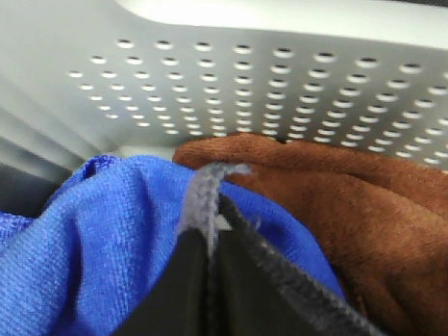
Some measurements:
I need the distance from the fingertips to the brown cloth near (381, 228).
a: 5 in
b: 3 in
Answer:
b
I need the distance from the fingertips to the grey perforated basket near (286, 75).
a: 2 in
b: 5 in
Answer:
a
Is the bright blue cloth near (84, 267) within a radius of 0.73 in around the gripper fingertips?
a: Yes
b: No
Answer:
b
